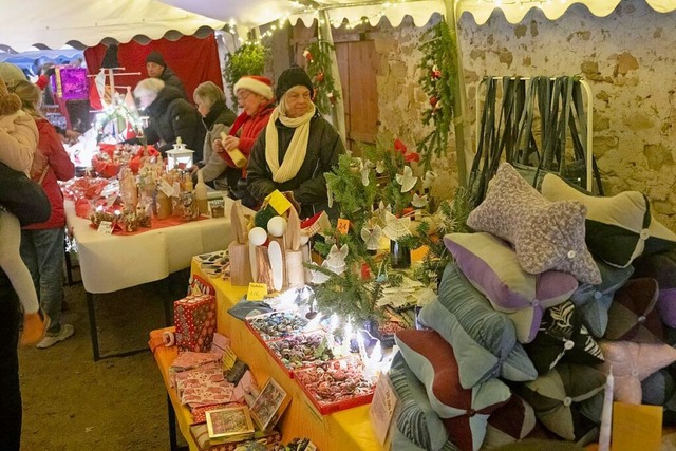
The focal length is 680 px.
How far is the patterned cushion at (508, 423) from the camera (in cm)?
143.7
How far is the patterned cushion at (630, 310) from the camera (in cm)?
147.7
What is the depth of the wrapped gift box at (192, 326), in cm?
278.5
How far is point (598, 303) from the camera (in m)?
1.47
